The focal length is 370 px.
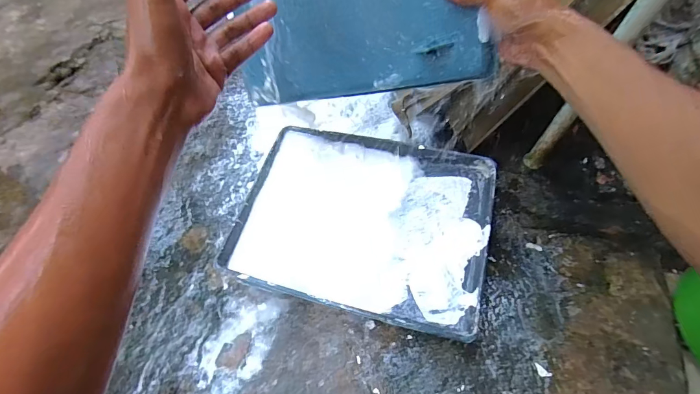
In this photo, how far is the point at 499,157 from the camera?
2.065 ft

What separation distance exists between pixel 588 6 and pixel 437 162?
0.893 feet

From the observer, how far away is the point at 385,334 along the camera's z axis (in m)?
0.518

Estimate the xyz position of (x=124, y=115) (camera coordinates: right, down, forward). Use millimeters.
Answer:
(-139, -50, 231)

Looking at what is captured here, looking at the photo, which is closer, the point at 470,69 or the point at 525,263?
the point at 470,69

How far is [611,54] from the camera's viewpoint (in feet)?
0.932

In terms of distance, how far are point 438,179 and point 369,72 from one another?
20.7 cm

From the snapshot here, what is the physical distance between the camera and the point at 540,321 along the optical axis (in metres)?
0.484

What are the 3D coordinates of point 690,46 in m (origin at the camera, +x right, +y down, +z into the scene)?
(0.346, -0.152, 0.379)

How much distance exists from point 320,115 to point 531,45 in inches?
18.84

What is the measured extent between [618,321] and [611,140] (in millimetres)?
308

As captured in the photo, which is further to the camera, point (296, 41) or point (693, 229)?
point (296, 41)

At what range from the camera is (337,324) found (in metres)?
0.536

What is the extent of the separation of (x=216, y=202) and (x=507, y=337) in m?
0.495

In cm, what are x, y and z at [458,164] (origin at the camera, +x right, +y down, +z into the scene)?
(17.1, -5.1, 59.0)

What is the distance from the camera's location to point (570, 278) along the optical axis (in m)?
0.498

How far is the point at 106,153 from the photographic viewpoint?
219mm

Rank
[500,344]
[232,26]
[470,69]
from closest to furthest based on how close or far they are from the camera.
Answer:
[232,26] → [470,69] → [500,344]

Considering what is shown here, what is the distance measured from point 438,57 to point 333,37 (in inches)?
5.49

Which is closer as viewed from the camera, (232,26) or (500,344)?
(232,26)

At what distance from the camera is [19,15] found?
2.849 feet

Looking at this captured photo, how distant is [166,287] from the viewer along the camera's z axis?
56.7 cm

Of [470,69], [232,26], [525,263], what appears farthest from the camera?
[525,263]
